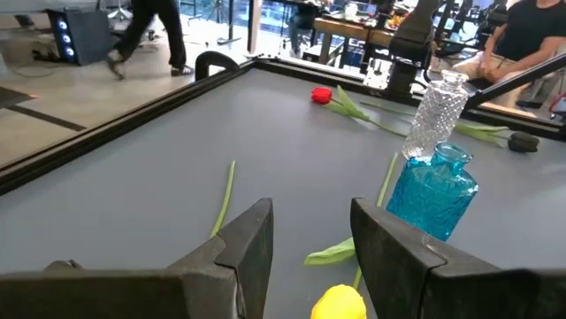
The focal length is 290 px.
the point at 263,39 camera depth (centimeters): 367.7
the point at 390,268 camera depth (centimeters): 7.4
the yellow tulip at 340,304 camera depth (centimeters): 20.0
the point at 58,203 camera depth (centimeters): 27.4
the point at 110,222 camera depth (centimeters): 26.4
